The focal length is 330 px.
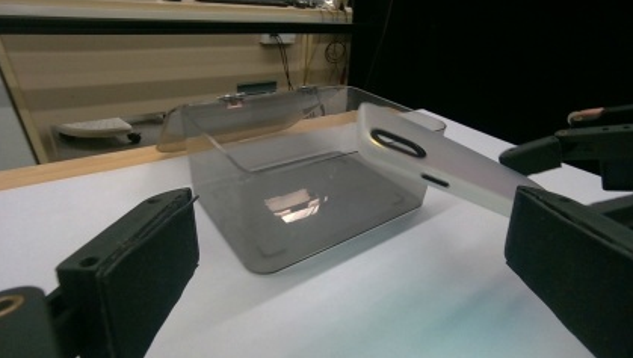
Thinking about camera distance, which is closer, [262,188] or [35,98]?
[262,188]

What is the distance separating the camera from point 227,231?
0.288 metres

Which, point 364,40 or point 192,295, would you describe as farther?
point 364,40

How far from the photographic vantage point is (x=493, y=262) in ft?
1.009

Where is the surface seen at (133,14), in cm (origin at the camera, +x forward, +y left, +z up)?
(110.1, 62.3, 56.1)

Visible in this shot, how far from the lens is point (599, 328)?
6.5 cm

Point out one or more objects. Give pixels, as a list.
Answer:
- clear box (298, 188)

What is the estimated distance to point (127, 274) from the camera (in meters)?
0.061

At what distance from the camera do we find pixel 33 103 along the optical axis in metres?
1.128

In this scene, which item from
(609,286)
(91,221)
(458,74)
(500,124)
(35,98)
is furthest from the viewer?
(458,74)

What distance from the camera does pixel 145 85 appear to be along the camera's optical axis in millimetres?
1307

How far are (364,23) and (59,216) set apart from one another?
1.390 metres

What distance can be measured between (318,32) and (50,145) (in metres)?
1.177

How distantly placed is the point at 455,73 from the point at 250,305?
1.475 meters

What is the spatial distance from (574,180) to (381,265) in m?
0.370

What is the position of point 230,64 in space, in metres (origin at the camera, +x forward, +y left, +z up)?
(1.457, 0.385, 0.514)

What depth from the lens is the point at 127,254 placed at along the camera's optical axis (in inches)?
2.42

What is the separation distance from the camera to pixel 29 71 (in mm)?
1079
